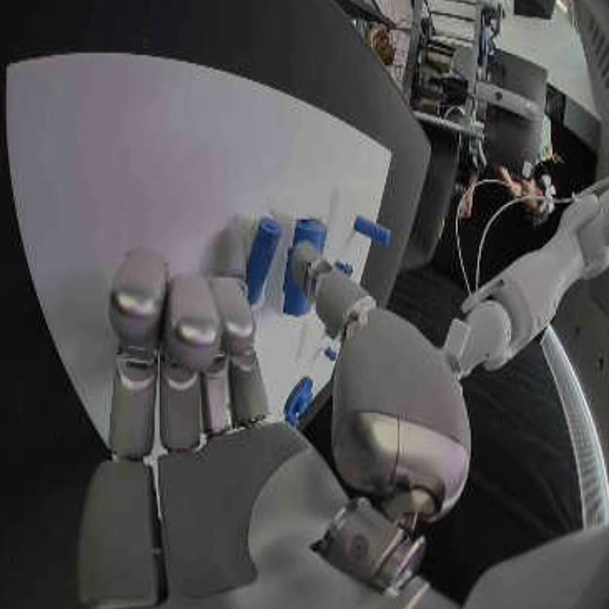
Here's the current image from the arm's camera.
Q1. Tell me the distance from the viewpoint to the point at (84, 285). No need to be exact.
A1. 0.07 meters

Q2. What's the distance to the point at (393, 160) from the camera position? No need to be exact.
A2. 0.33 meters

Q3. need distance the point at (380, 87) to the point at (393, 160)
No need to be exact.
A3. 0.13 meters

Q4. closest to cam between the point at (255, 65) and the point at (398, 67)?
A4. the point at (255, 65)

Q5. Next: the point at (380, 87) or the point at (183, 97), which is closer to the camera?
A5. the point at (183, 97)

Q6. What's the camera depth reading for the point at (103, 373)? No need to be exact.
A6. 0.09 meters

